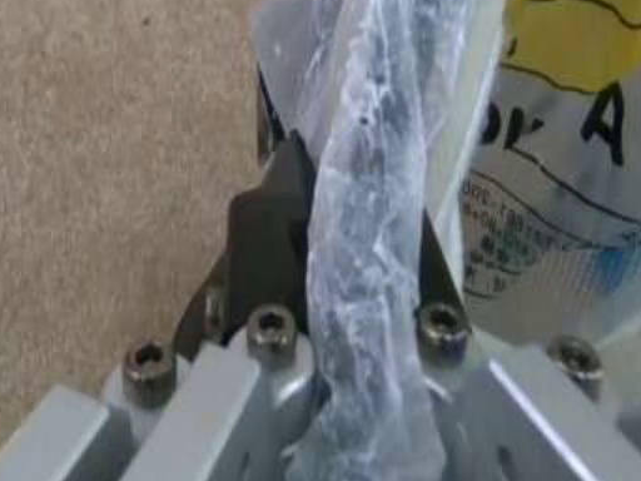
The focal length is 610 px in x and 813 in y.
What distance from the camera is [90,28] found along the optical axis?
0.42 meters

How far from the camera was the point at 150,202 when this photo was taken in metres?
0.39

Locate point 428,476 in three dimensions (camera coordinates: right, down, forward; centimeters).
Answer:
(1.7, 2.8, 10.1)

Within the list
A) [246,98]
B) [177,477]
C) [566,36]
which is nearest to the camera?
[177,477]

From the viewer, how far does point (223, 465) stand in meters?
0.08

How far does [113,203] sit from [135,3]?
13.2 cm

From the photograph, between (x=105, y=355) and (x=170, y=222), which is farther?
(x=170, y=222)

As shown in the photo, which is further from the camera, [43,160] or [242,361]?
[43,160]

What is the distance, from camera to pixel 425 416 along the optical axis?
0.338 feet

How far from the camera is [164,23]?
44.8 cm

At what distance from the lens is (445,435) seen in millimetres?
103

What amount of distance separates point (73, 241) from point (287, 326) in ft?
0.99

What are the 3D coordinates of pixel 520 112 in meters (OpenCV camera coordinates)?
(0.071, -0.035, 0.226)

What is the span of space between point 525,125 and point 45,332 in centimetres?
26.6

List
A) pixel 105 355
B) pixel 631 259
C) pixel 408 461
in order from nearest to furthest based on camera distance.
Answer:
pixel 408 461, pixel 631 259, pixel 105 355

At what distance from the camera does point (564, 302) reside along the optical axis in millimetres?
267

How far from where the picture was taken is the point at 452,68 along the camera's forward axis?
119 millimetres

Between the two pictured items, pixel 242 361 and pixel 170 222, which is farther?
pixel 170 222

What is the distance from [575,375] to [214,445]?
56mm

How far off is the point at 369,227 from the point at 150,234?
0.976 feet

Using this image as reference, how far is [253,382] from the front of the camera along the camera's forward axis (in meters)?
0.09

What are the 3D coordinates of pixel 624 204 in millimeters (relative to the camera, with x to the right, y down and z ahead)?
(111, -10, 236)

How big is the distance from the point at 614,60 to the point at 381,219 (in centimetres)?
13.3
